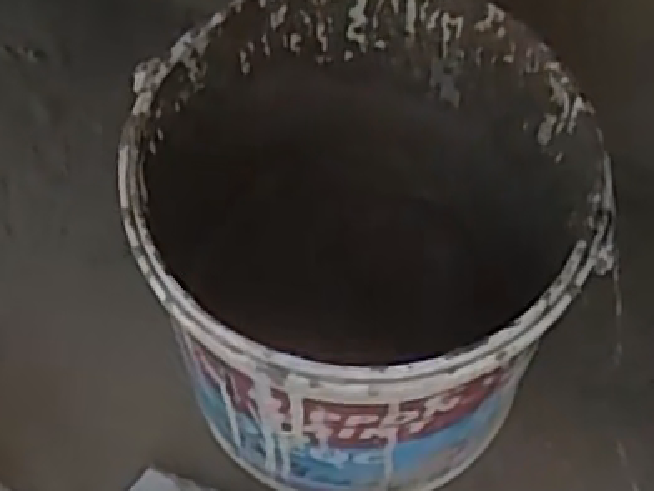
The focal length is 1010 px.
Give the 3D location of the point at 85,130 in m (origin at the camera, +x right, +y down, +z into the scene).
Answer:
(-0.147, -0.069, 0.605)

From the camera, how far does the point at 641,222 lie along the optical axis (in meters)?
0.556

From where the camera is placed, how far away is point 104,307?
1.795 ft

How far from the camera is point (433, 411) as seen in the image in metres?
0.391

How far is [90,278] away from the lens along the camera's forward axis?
552 mm

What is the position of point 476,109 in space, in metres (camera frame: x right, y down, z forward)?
(0.067, -0.061, 0.459)

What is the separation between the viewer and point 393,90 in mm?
477

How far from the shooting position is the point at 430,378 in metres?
0.346

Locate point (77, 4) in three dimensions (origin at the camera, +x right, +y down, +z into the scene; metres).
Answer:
(-0.159, -0.153, 0.636)

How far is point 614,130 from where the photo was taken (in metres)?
0.589

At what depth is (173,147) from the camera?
0.444 metres

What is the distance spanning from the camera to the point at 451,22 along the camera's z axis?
1.400 feet
